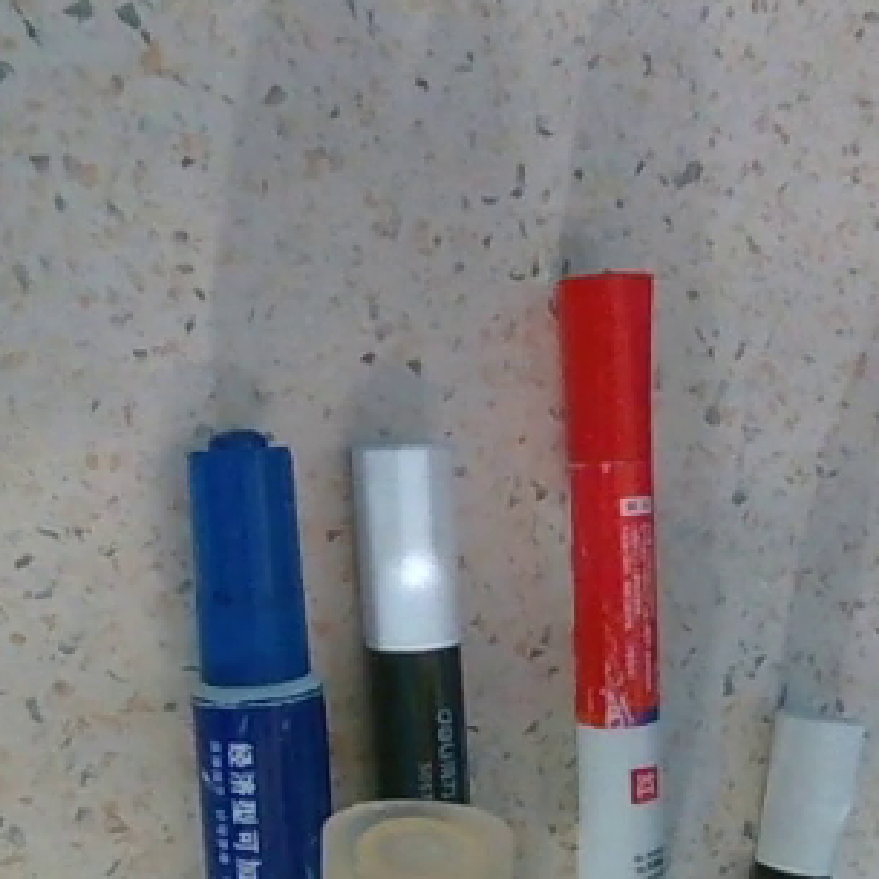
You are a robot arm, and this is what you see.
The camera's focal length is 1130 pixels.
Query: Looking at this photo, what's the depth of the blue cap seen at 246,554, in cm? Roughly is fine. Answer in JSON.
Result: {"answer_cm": 15}
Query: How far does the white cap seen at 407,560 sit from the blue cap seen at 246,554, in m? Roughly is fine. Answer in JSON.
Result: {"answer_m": 0.03}
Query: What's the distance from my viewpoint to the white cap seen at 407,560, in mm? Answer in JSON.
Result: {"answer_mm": 166}
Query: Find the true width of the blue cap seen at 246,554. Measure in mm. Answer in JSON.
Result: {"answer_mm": 14}
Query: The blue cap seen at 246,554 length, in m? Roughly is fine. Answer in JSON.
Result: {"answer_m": 0.03}
